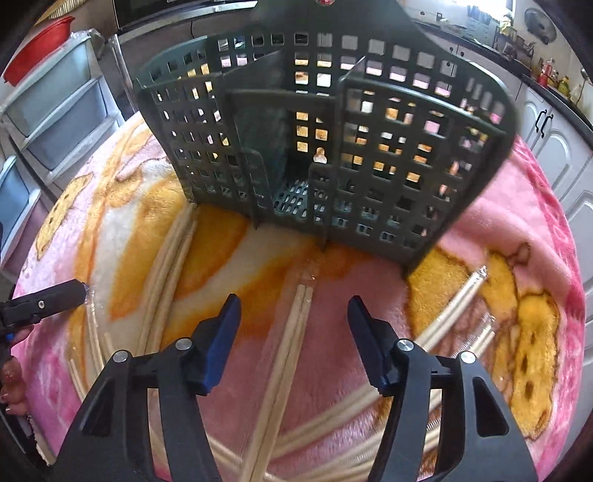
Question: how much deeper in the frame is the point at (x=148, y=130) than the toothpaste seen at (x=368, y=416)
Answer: This photo doesn't show any toothpaste.

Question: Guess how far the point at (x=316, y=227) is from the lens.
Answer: That's 140 mm.

